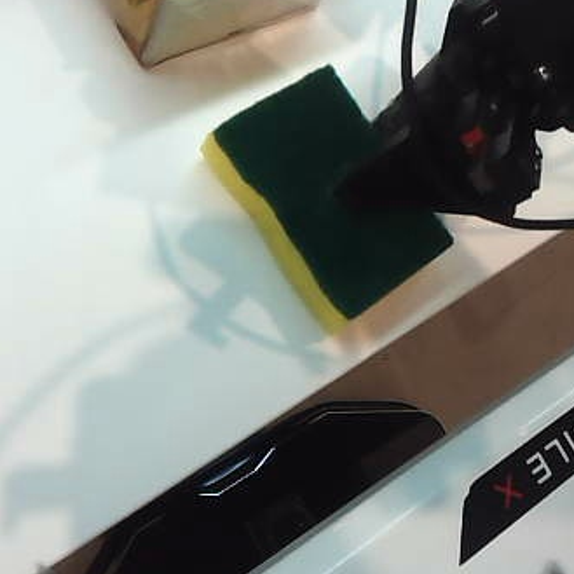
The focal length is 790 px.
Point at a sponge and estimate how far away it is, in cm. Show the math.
Position in the image: (285, 154)
Opposite edges: (260, 102), (391, 289)
Size in the image = sqrt((391 - 260)^2 + (289 - 102)^2) = 228 px
Real size ≈ 10.1 cm
Distance from the camera = focal length * real size / size in the image = 790 * 10.1 / 228 = 35.0 cm
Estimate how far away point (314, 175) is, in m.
0.351
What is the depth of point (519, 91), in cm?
27.9
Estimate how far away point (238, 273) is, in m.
0.357
